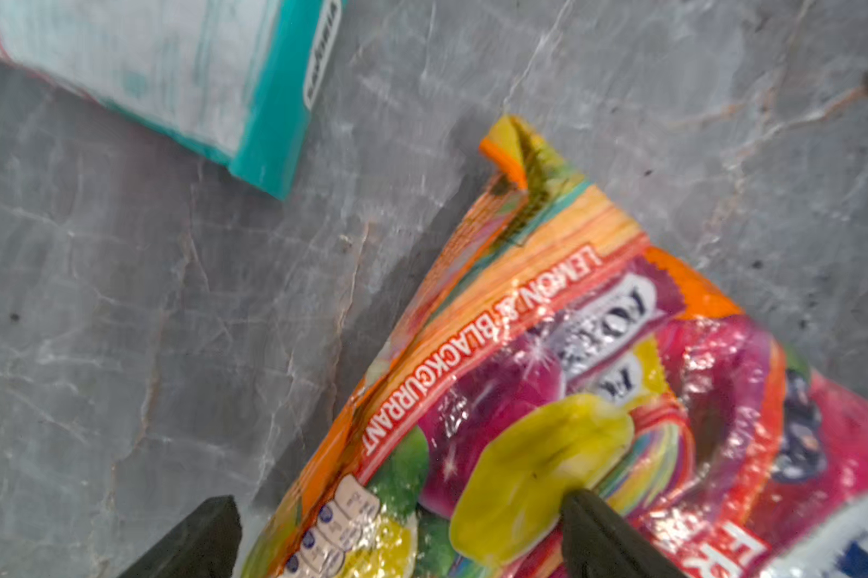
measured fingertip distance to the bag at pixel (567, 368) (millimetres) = 56
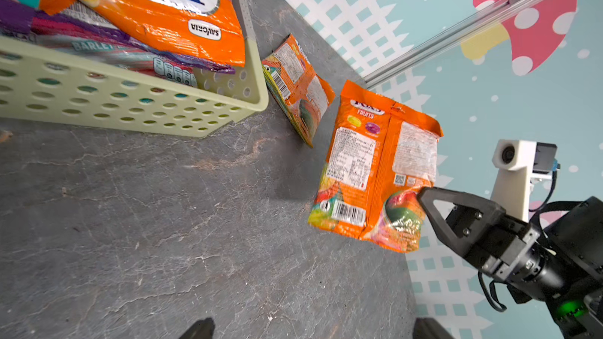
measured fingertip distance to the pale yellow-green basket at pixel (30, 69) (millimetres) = 163
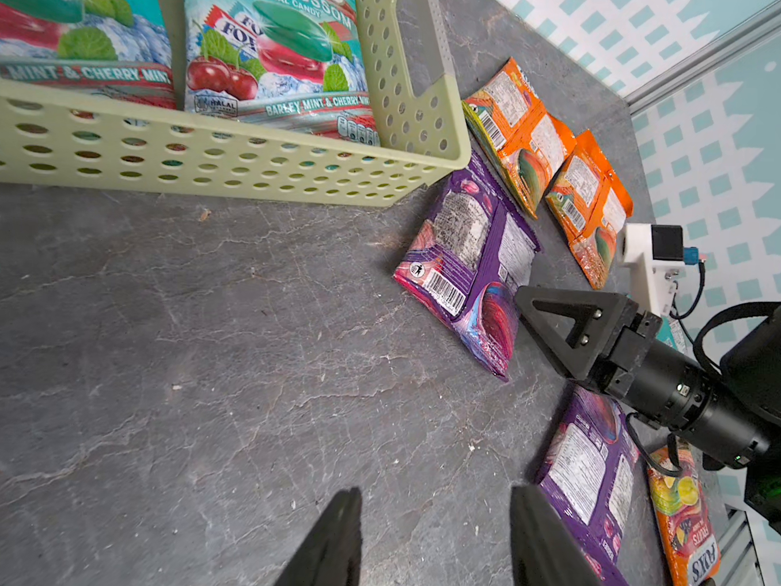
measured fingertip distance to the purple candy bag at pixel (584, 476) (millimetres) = 313
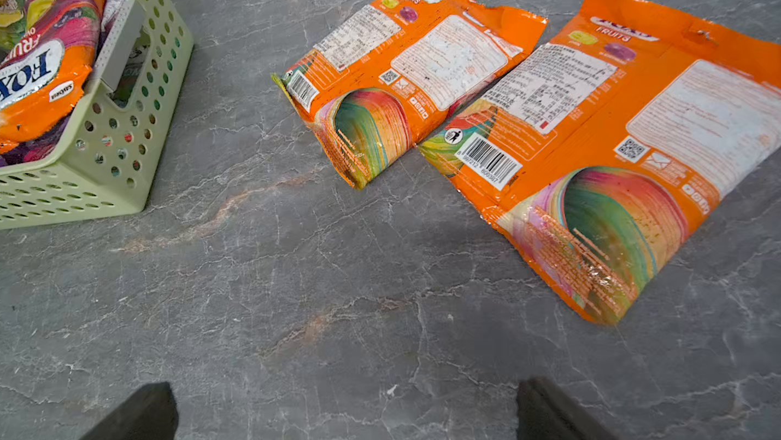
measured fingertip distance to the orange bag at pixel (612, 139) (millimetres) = 202
